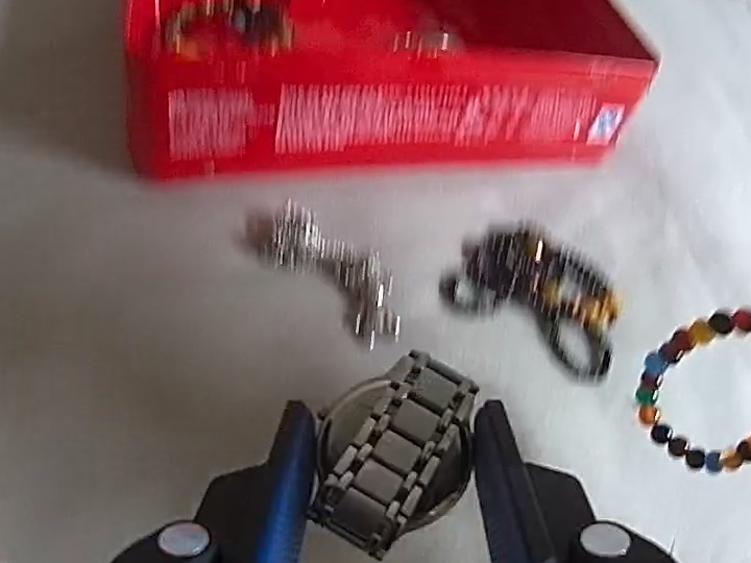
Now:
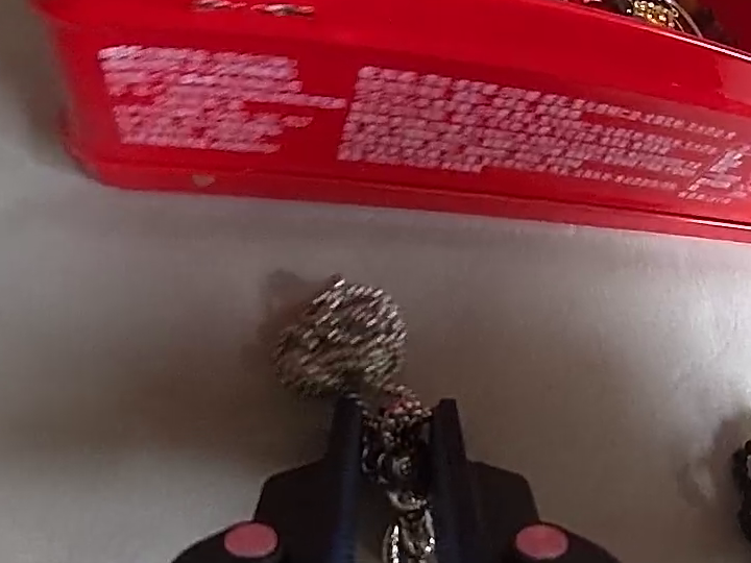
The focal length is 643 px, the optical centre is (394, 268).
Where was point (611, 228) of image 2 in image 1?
[426, 169]
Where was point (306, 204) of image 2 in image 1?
[261, 179]
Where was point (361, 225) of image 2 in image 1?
[290, 184]
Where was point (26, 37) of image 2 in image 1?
[87, 120]
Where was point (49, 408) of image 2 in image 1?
[148, 285]
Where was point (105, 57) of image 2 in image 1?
[168, 107]
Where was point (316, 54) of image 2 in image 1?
[260, 94]
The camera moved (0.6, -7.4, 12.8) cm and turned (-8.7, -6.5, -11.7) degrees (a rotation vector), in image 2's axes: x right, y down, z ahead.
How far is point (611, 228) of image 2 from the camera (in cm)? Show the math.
Match in image 1: (426, 169)
Lens distortion: too large to triangulate
Depth by eye ≈ 16.1 cm
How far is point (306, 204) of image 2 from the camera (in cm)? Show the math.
Match in image 1: (261, 179)
Lens distortion: small
With the camera's turn undone = (261, 179) rotated by (8.7, 6.5, 11.7) degrees = (363, 61)
Disparity in y = 61 − 204 = -143 px
Pixels from centre = 61 − 268 = -207 px
Depth = (focal length × move down − pixels from centre × move ahead) ÷ disparity = (643 × (-7.4) − (-207) × 12.8) ÷ (-143) = (-4758.2 − (-2649.6)) ÷ (-143) = -2108.6 ÷ (-143) = 14.7 cm
